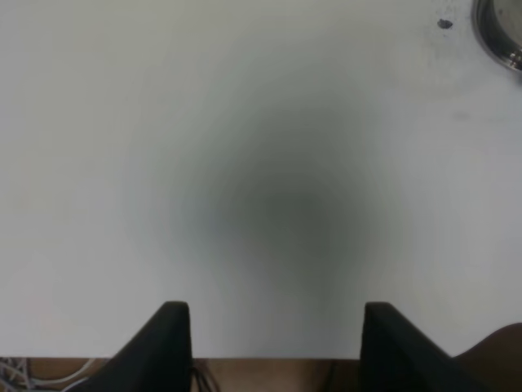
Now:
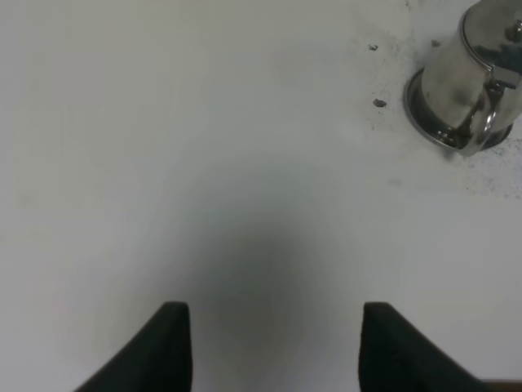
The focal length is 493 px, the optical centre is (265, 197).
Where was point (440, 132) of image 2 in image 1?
[513, 55]
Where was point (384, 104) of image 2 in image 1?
[450, 24]
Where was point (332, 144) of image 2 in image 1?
[390, 77]
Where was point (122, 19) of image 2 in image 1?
out of view
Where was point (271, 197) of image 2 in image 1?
[325, 144]
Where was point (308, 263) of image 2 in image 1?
[366, 213]
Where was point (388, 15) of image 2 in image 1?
out of view
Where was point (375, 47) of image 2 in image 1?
out of view
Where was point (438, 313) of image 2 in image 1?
[504, 258]
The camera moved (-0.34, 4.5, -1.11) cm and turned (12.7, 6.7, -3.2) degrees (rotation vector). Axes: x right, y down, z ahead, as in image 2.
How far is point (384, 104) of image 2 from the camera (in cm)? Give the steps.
In image 1: (450, 24)
Lens distortion: small
Corrected for the turn = (450, 24) rotated by (-12.7, -6.7, 3.2) degrees = (385, 152)
Shift in y = 152 - 104 = 48 px
Pixels from centre = 152 - 197 = -45 px
Depth = (focal length · move down - pixels from centre · move ahead) / shift = (493 · 4.5 - (-45) · (-1.11)) / 48 = (2218.5 - 49.95) / 48 = 2168.55 / 48 = 45.2 cm
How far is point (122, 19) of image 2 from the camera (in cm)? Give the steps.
In image 1: out of view, so can't triangulate
Estimated depth ≈ 46.6 cm
